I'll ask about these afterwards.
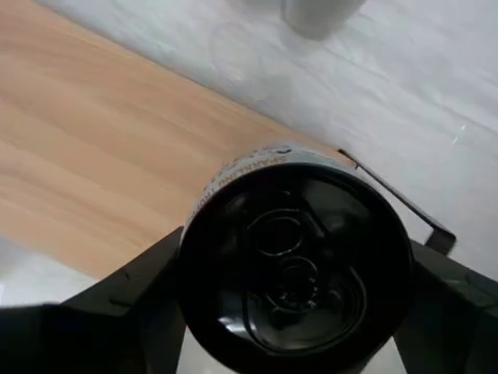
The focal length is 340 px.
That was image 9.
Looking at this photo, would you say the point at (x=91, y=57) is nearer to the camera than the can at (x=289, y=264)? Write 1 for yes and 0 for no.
0
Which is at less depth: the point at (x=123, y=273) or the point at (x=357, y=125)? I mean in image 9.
point at (x=123, y=273)
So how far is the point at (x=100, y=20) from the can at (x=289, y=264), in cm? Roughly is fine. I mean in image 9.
30
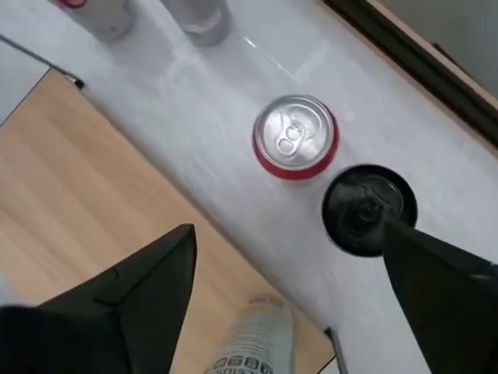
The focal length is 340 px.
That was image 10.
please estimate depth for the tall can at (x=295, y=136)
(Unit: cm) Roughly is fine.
24
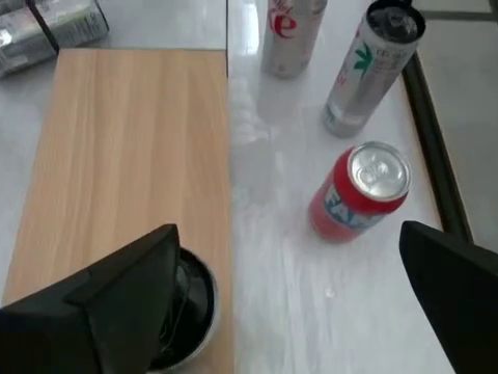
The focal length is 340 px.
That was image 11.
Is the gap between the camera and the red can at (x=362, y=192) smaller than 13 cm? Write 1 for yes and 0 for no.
0
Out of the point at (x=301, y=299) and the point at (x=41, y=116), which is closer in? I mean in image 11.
point at (x=301, y=299)
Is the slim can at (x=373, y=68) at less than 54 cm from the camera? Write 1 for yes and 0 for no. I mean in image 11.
1
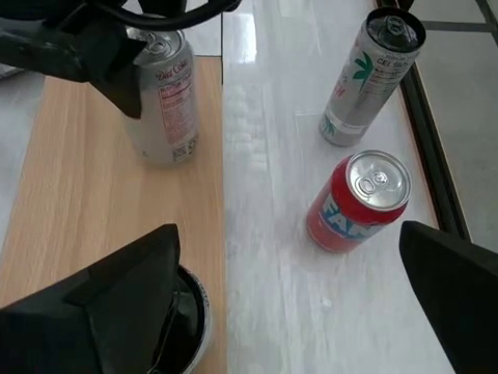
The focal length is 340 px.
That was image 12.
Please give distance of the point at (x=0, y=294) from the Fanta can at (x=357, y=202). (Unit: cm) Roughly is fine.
30
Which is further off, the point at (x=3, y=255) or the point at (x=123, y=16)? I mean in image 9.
point at (x=3, y=255)
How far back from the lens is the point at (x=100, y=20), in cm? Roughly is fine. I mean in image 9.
29
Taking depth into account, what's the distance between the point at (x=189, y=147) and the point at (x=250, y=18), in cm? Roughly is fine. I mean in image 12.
28
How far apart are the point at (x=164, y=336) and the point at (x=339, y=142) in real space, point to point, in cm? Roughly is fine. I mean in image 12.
33
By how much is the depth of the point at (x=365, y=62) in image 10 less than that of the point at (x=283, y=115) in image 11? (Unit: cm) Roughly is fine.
9
